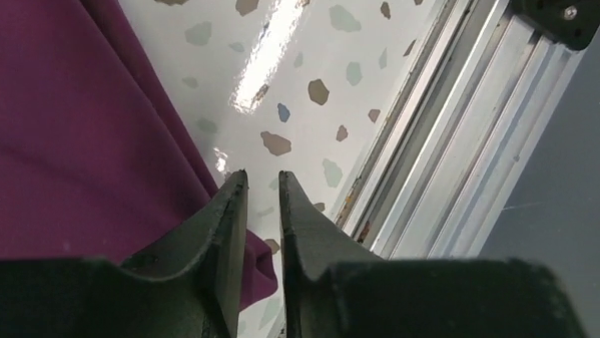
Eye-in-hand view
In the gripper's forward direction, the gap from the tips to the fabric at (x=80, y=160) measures 0.026 m.
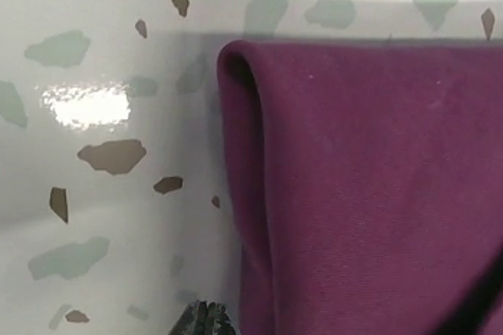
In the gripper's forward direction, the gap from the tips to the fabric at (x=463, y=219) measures 0.033 m.
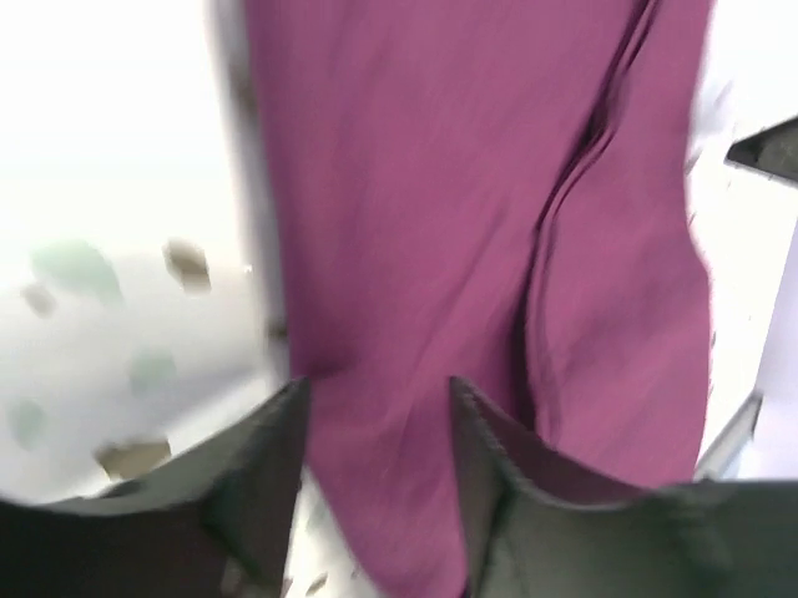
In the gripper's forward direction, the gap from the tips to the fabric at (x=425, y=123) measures 0.076 m.
